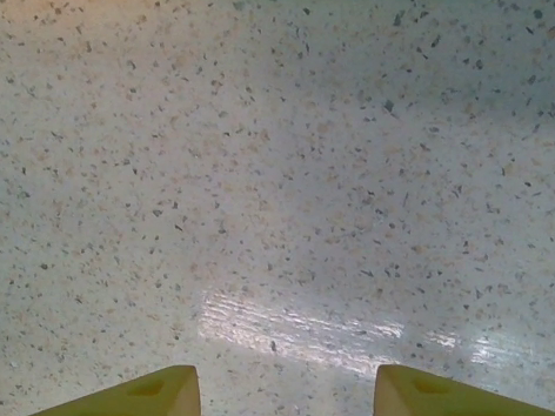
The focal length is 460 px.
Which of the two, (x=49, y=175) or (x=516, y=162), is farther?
(x=49, y=175)

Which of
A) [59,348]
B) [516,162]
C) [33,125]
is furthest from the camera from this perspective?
[59,348]

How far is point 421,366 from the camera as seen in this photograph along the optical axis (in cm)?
19.5

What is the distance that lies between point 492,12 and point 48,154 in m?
0.197

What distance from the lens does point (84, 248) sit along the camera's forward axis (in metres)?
0.222

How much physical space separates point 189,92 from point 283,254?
80 millimetres

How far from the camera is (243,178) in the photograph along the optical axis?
197mm

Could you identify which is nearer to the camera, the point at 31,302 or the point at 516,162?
the point at 516,162

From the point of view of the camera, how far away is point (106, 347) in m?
0.230

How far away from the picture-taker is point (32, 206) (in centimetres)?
22.5

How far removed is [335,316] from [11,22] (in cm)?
19.7

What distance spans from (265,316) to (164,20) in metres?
0.135

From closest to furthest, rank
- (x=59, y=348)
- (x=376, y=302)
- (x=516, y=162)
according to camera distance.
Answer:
1. (x=516, y=162)
2. (x=376, y=302)
3. (x=59, y=348)

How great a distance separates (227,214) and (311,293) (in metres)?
0.050

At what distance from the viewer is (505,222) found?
177 millimetres

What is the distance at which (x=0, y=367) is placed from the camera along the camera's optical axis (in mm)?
249

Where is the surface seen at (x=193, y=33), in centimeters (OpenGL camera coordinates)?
(-3.5, 7.2, -19.1)

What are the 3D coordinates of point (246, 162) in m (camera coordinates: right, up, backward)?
(-0.013, 0.019, -0.196)

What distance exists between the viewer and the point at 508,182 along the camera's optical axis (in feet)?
0.570

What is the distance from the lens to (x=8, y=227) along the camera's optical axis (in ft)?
0.755

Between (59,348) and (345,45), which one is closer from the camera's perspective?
(345,45)

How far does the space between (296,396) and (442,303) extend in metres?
0.079

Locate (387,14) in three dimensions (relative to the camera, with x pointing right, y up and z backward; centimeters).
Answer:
(4.1, 7.2, -17.3)
